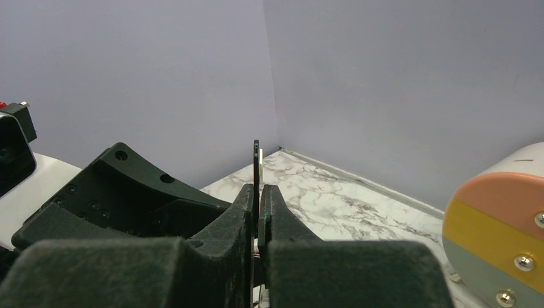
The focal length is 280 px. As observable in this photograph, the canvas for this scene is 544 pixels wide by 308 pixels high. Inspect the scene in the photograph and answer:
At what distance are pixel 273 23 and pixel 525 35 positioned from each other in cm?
61.2

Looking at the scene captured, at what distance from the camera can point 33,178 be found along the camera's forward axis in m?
0.16

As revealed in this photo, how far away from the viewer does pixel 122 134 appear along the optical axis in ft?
2.25

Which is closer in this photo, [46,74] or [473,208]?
[473,208]

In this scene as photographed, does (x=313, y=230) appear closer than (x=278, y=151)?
Yes

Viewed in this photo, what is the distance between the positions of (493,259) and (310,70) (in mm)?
610

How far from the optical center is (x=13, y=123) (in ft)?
0.47

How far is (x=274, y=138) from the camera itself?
1.05m

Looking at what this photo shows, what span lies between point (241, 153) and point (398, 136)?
0.51 metres

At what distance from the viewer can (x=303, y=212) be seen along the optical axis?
2.312ft

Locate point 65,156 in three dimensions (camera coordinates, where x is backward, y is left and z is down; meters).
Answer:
(-0.621, 0.472, 0.002)

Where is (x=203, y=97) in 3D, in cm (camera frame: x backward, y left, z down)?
(-80.6, 20.4, -16.8)

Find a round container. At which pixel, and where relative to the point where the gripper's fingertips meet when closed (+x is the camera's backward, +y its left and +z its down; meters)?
(500, 238), offset (-0.246, -0.333, 0.100)

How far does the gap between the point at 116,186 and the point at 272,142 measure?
87.7 cm

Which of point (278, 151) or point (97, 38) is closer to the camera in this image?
point (97, 38)

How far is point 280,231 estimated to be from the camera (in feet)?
0.27

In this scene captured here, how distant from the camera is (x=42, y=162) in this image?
0.17m

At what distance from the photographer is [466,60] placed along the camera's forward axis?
1.671 ft
